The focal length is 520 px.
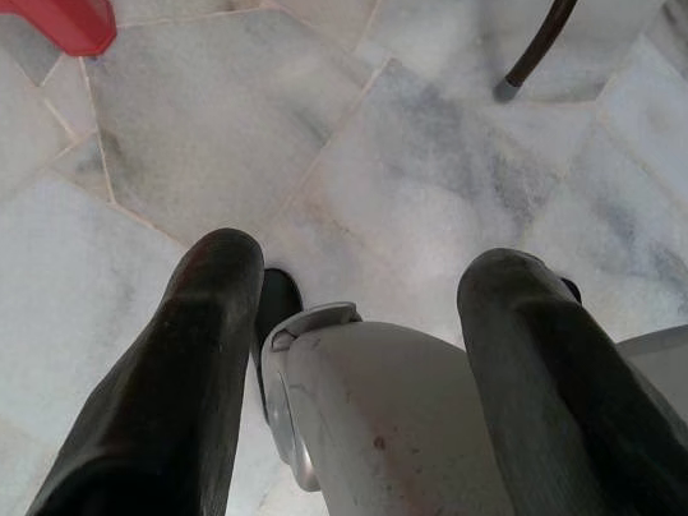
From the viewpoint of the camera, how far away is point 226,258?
90 millimetres

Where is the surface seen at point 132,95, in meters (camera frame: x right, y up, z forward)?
(-0.253, 0.193, 0.608)

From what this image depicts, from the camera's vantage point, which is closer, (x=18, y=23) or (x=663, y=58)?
(x=18, y=23)

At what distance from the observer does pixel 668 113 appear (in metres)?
0.693

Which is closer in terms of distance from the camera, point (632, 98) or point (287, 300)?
point (287, 300)

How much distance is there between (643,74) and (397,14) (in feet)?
1.092

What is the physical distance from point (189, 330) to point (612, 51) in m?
0.770

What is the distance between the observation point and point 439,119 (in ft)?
2.152

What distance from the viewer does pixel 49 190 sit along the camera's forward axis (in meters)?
0.598

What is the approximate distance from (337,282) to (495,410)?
55.4cm

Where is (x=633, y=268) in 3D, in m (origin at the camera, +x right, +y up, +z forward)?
(0.376, -0.015, 0.690)

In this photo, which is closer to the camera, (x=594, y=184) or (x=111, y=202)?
(x=111, y=202)

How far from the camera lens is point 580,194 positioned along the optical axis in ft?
2.227

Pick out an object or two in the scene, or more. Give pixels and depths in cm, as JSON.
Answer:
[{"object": "marble floor", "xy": [449, 174], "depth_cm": 65.8}]

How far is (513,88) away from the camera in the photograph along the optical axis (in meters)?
0.665

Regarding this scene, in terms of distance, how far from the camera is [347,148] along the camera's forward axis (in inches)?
25.28

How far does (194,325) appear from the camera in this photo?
68 mm

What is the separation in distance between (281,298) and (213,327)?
1.802ft
